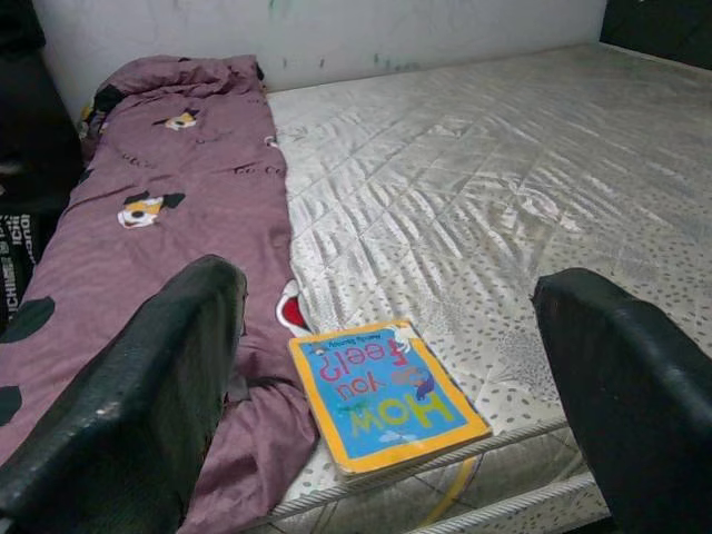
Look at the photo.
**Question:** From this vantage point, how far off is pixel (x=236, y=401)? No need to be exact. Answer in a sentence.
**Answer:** That's 49 cm.

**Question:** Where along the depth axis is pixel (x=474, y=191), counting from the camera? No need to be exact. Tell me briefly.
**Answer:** 86 cm.

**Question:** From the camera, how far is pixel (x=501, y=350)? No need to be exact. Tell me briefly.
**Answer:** Close to 55 cm.

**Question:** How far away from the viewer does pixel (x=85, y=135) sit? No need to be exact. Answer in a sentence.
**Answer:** I'd estimate 135 cm.

